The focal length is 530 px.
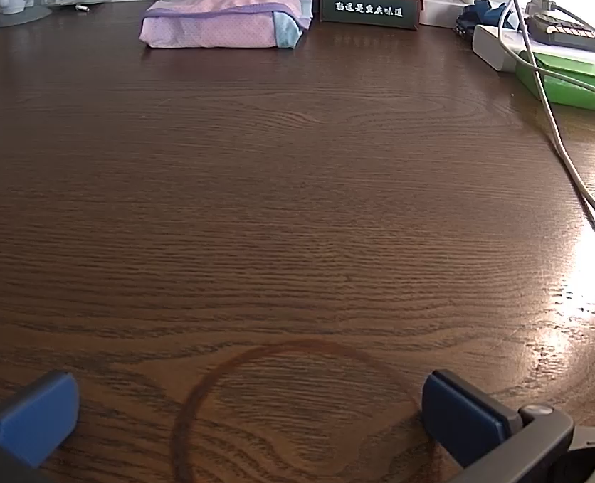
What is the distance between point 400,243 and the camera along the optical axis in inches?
8.85

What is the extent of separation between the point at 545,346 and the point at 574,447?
0.357ft

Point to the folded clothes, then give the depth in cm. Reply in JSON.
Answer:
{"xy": [222, 23], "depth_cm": 42.8}

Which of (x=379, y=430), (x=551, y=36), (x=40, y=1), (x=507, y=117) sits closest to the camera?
(x=379, y=430)

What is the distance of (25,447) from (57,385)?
2.5 centimetres

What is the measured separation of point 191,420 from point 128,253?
8.6 centimetres

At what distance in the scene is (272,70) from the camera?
392mm

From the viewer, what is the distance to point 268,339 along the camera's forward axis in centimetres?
17.7

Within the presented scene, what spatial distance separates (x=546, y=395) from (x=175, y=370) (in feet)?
0.412

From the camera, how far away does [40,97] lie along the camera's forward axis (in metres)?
0.345

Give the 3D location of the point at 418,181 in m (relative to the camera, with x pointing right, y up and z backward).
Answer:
(0.063, 0.031, -0.268)

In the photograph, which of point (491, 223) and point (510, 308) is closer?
point (510, 308)

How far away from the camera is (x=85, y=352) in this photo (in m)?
0.166

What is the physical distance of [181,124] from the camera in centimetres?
30.8

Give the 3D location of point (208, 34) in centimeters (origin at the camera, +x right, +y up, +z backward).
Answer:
(-7.5, 18.0, -43.1)

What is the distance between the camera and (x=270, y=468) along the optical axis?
138 mm

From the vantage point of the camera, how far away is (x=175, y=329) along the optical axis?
17.8cm

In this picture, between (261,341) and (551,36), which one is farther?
(551,36)
